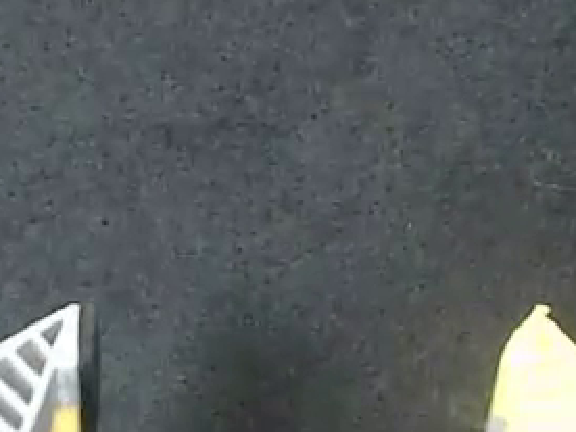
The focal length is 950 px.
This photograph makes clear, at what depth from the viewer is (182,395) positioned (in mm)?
161

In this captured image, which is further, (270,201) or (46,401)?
(270,201)

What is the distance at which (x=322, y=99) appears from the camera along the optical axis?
16.6 centimetres

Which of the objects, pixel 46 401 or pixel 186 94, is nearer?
pixel 46 401

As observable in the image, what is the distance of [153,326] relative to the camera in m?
0.161

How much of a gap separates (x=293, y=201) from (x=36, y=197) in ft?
0.145

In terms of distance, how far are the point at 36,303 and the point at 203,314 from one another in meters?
0.029

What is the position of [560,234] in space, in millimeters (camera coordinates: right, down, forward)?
(45, 3, 170)

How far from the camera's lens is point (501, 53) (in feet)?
0.559

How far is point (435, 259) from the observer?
167 millimetres

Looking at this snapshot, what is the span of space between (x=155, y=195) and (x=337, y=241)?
0.032m

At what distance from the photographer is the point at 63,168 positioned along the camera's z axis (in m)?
0.160

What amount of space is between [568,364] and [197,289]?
0.227ft

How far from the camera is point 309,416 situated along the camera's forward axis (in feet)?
0.535

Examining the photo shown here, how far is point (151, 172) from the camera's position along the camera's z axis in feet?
0.532

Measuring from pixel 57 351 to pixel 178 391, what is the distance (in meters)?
0.050

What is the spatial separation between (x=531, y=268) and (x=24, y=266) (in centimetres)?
8.6

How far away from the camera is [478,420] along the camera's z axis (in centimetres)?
16.7

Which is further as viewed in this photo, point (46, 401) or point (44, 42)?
point (44, 42)

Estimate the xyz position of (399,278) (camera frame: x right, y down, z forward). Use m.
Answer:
(0.019, 0.011, 0.166)

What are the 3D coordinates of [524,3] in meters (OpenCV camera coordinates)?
(0.040, -0.037, 0.171)
